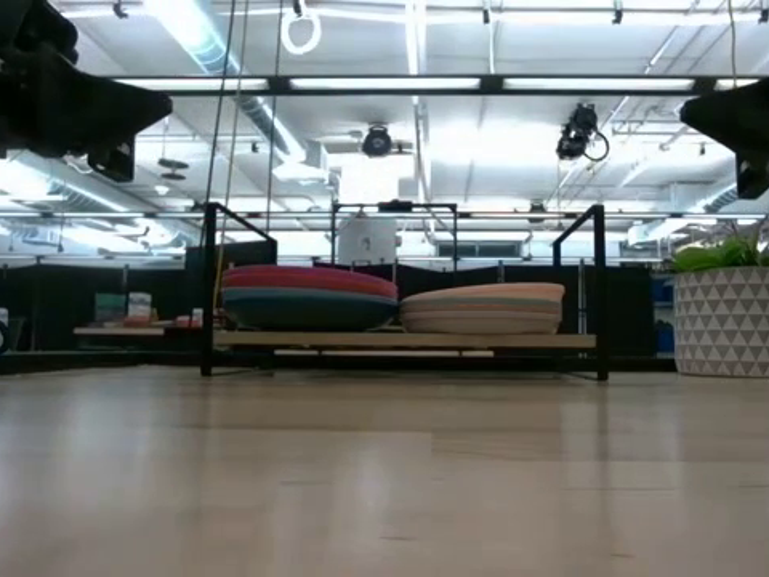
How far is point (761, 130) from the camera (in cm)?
37.6
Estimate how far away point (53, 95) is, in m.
0.354
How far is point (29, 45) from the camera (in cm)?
37.9
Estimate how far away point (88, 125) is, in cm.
36.6
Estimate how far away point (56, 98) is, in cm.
35.7
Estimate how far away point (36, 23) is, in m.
0.378
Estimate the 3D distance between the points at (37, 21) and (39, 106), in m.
0.088
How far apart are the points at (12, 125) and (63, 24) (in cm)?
10.2
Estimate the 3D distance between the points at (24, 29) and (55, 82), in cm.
5.6
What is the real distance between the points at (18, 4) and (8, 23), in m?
0.015
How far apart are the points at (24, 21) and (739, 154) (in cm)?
53.8
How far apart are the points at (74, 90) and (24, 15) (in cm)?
6.5
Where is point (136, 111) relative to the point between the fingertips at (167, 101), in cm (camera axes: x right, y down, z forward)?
-1.6, 1.1, -1.2
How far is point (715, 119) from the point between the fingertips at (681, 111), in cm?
2.6
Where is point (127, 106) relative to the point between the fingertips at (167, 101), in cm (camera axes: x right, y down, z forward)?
-2.1, 0.8, -1.4
